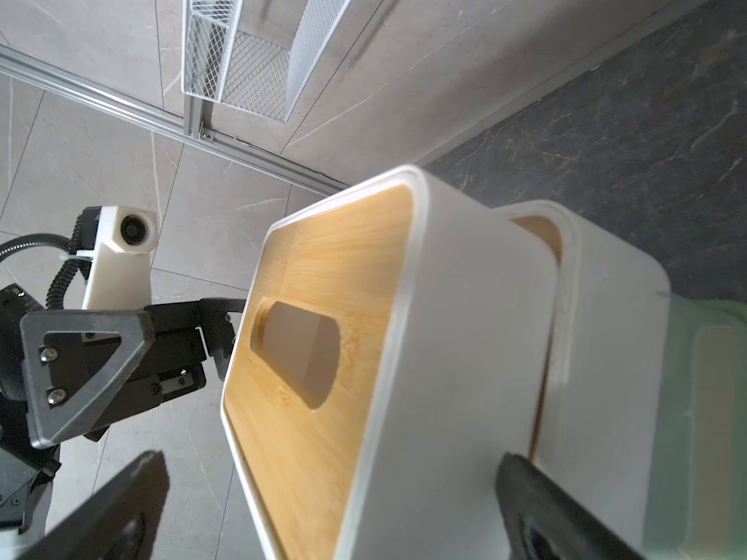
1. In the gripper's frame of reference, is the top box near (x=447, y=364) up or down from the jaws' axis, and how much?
Up by 29 mm
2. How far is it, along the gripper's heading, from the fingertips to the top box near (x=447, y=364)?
7 mm
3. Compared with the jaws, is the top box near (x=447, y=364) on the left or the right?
Right
